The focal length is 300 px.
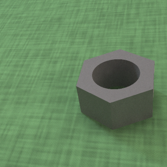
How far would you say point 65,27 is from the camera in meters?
0.247

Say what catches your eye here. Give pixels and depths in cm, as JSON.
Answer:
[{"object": "nut", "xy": [119, 101], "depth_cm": 14.7}]

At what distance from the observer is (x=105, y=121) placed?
159mm

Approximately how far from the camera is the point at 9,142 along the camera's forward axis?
6.33 inches

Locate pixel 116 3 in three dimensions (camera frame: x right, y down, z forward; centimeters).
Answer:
(2.8, -6.9, 26.4)

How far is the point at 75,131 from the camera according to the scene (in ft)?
0.530

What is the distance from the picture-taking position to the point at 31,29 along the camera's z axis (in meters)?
0.252

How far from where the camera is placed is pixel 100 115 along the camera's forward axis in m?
0.159

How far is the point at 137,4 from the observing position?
258mm

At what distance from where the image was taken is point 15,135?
0.164m

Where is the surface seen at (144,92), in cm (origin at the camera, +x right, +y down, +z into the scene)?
(2.9, 0.5, 14.9)
